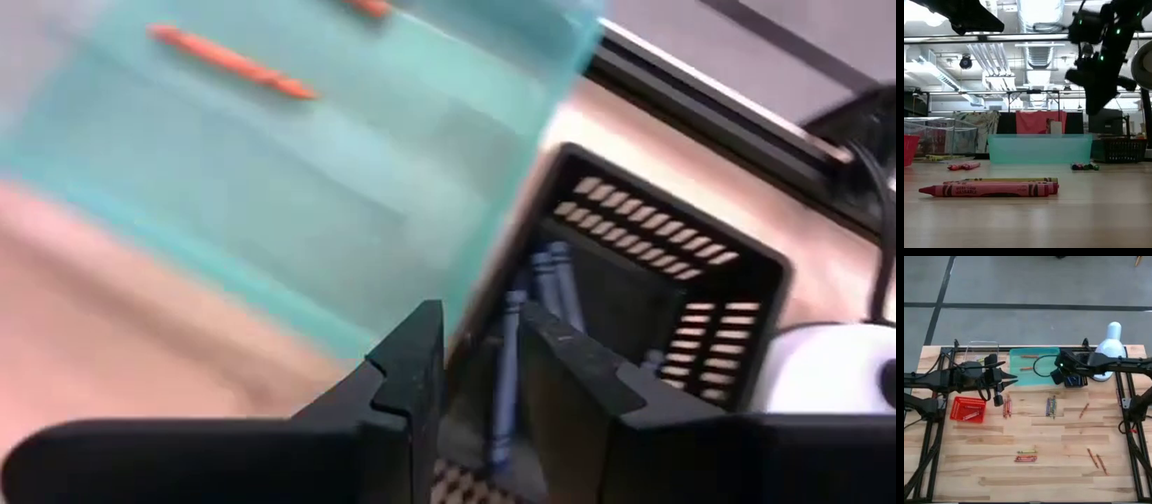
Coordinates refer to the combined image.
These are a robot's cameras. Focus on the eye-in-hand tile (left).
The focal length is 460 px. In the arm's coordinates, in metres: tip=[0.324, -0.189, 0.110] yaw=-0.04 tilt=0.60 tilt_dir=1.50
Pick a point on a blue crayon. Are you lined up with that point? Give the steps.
Blue crayon: pixel (500, 384)
Going straight down, the gripper lands at: (469, 337)
Error right in the image ≈ 0.018 m
Error up in the image ≈ -0.019 m
Image right, in the arm's axes = (cos(yaw), sin(yaw)) = (cos(-0.04), sin(-0.04)) = (0.999, -0.040)
Image up, in the arm's axes = (-sin(yaw), cos(yaw)) = (0.040, 0.999)
Move = error right * image right + error up * image up = 0.018 * (0.999, -0.040) + (-0.019) * (0.040, 0.999) = (0.017, -0.020) m
Target = tip + move = (0.324, -0.189) + (0.017, -0.020) = (0.341, -0.209) m
Distance to move = sqrt(0.017^2 + (-0.020)^2) = 0.026 m
Lined up (within 0.02 m)? 0.026 >= 0.02, so no
